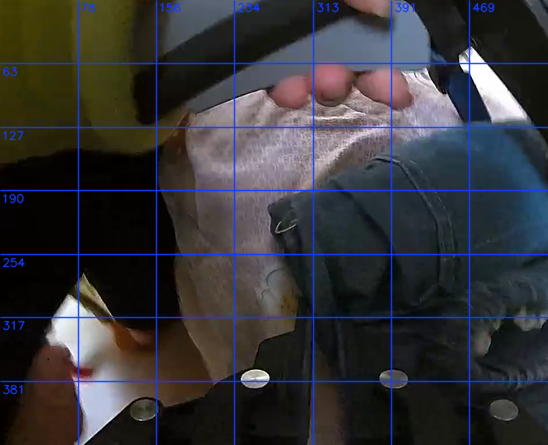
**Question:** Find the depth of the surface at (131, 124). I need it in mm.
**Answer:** 101mm

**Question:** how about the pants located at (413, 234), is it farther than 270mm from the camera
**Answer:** nope

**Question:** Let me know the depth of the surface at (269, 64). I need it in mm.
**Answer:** 97mm

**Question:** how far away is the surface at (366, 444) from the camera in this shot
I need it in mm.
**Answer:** 63mm

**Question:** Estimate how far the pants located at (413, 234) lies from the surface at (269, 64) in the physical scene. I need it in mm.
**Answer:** 70mm

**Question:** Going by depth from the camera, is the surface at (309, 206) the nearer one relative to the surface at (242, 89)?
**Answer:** nope

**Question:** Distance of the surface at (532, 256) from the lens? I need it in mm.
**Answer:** 113mm

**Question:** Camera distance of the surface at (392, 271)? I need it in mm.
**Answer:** 109mm

